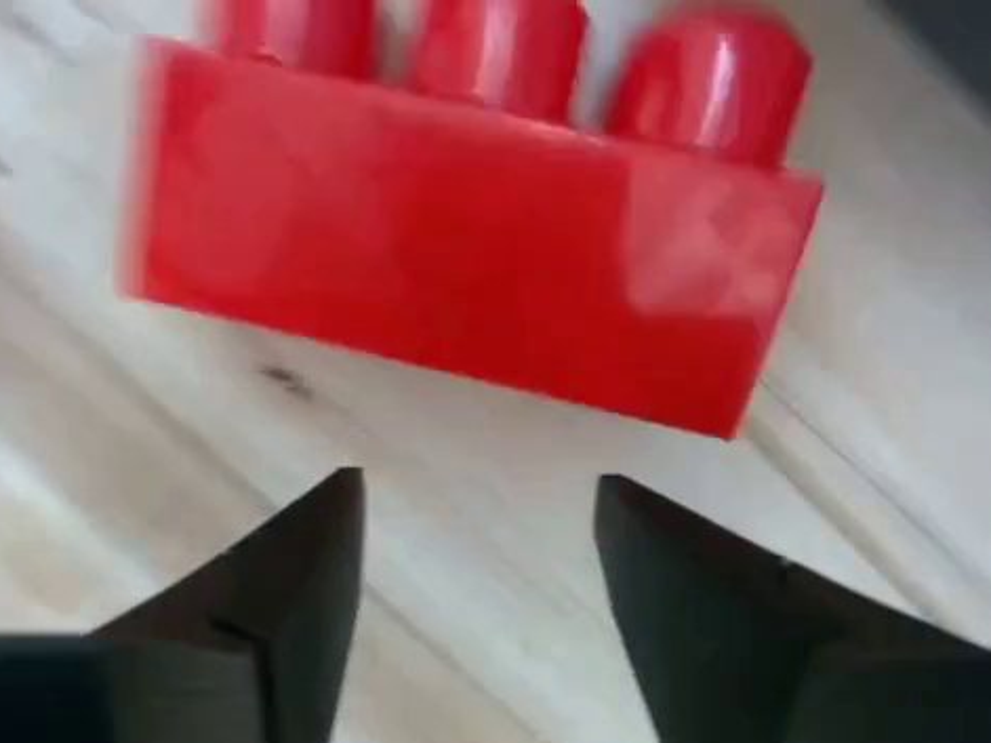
Q1. Please estimate the fingertips' distance from the red brick at pixel (468, 201). Report lengths in cm. Answer in JSON.
A1. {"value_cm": 4.7}

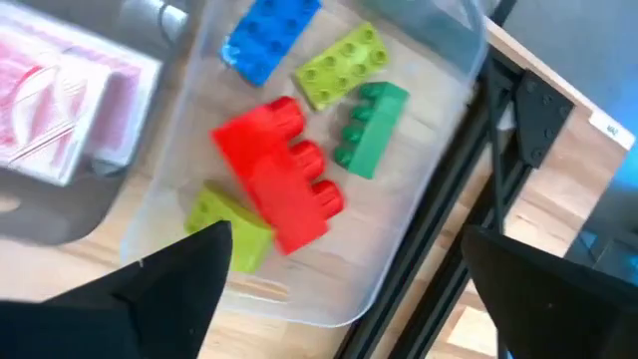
Q2. Please estimate the fingertips' distance from the green brick at pixel (371, 124). Report lengths in cm. Answer in JSON.
A2. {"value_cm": 12.1}

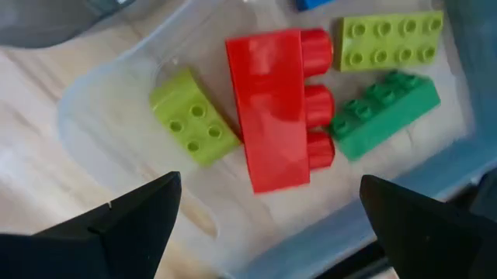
Q3. Please estimate the fingertips' distance from the red brick at pixel (271, 116). Report lengths in cm. Answer in JSON.
A3. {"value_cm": 4.5}

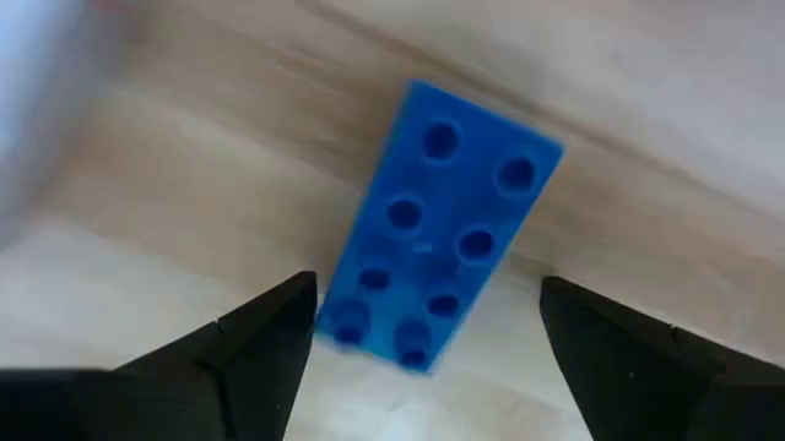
Q4. Please estimate the fingertips' distance from the blue brick at pixel (436, 227). Report lengths in cm. Answer in JSON.
A4. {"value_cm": 2.5}

